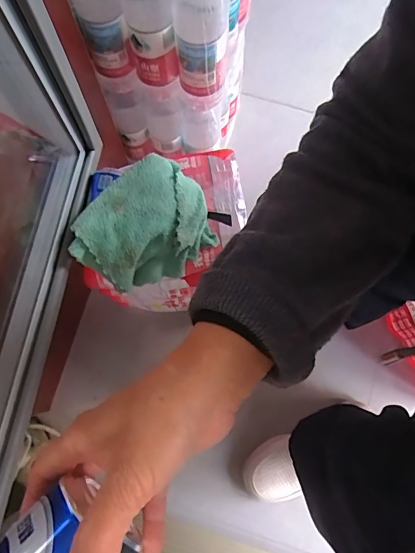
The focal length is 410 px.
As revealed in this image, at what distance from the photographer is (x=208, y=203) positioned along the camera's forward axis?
0.540m

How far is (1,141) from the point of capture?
1.684ft

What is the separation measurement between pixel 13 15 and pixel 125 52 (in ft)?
0.720

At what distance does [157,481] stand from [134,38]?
50.5 cm

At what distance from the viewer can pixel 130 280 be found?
1.646 feet

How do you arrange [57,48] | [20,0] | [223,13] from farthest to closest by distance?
[223,13], [57,48], [20,0]

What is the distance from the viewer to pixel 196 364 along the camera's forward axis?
8.18 inches

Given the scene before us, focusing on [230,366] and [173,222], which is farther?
[173,222]

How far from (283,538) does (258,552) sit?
0.162ft

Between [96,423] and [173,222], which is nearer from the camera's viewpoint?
[96,423]

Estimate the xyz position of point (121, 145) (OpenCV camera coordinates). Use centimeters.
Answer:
(-15.9, -24.3, 76.1)

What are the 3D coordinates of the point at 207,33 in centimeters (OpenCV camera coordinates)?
(0.0, -28.1, 47.4)

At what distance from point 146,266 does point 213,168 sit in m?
0.179

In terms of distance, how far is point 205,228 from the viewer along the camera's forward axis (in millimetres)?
529

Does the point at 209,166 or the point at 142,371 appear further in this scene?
the point at 142,371

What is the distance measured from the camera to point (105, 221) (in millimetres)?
465

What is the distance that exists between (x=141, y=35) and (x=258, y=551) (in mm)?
768

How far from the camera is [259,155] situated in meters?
0.857

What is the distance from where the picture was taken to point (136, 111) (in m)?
0.729

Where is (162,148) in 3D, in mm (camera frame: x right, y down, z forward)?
(-81, -231, 741)

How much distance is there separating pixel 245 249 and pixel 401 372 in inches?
24.92

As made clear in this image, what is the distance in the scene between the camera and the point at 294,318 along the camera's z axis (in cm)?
22.4

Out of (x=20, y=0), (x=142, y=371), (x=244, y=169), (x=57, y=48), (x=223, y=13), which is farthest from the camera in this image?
(x=244, y=169)
